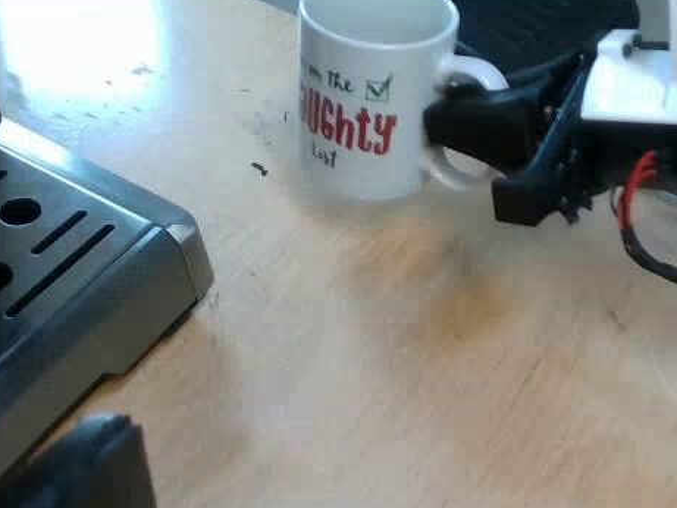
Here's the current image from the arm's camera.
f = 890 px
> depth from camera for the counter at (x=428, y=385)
About 45 centimeters from the camera.
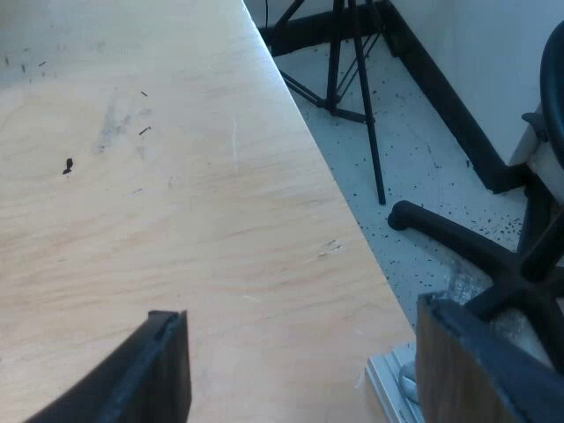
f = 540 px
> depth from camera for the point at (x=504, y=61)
About 110 centimeters from the camera.
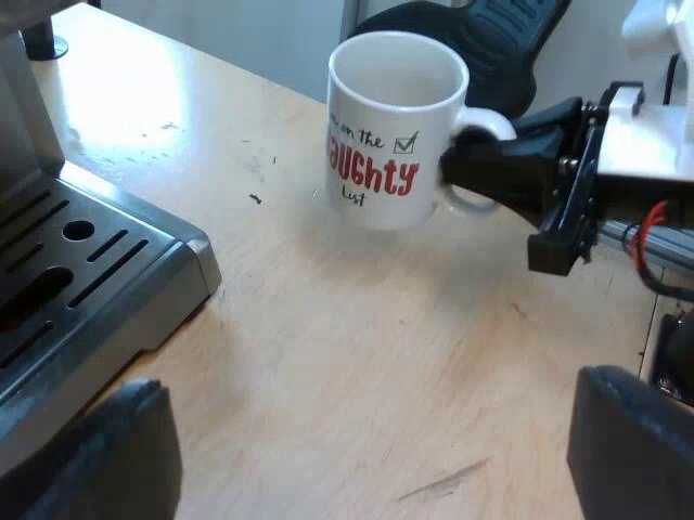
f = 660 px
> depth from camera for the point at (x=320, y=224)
About 53 centimeters from the camera.
